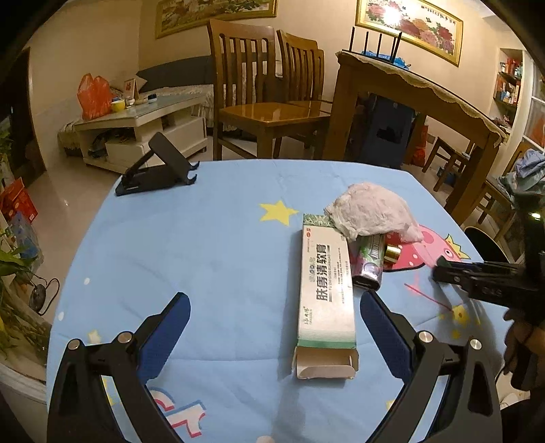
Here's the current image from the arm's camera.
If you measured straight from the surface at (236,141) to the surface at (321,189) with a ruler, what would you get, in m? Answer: 1.502 m
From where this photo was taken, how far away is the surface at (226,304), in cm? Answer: 17.5 cm
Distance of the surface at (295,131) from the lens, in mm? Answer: 780 mm
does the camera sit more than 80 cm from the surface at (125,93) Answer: yes
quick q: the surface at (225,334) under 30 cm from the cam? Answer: yes
